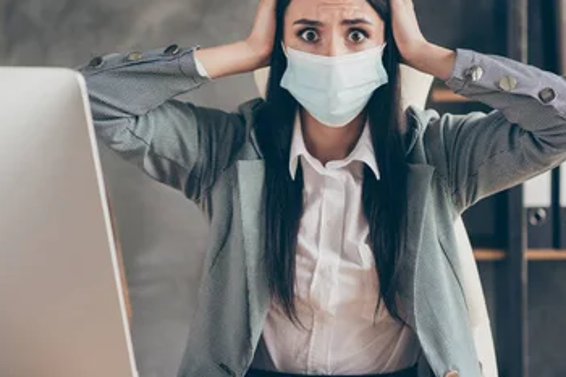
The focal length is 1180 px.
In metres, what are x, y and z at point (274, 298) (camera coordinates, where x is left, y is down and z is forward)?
(0.01, 0.18, 1.96)

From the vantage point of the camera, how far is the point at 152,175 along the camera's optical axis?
6.98ft

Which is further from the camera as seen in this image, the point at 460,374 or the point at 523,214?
the point at 523,214

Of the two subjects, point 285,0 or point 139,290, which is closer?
point 285,0

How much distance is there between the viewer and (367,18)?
6.68 feet

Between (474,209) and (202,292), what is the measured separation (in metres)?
1.39

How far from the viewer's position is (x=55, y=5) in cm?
335

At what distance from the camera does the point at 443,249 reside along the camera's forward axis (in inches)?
79.3

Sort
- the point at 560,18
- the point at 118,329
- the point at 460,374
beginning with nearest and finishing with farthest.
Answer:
the point at 118,329 < the point at 460,374 < the point at 560,18

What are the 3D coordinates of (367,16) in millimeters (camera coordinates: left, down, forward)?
(-148, -298, 2037)

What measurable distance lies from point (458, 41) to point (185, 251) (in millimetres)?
977

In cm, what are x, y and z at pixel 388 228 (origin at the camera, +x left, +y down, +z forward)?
(-18, 7, 198)

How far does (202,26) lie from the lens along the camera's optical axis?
130 inches

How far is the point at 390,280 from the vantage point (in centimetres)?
195

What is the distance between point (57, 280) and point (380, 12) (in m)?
1.13

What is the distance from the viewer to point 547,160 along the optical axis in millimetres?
1997

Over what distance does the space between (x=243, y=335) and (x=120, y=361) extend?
815 millimetres

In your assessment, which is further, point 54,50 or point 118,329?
point 54,50

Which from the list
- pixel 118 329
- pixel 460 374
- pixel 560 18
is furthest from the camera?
pixel 560 18

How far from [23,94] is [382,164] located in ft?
3.68

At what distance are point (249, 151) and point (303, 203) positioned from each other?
131 mm

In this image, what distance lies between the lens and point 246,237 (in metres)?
1.98

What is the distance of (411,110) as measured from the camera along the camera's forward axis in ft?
7.00
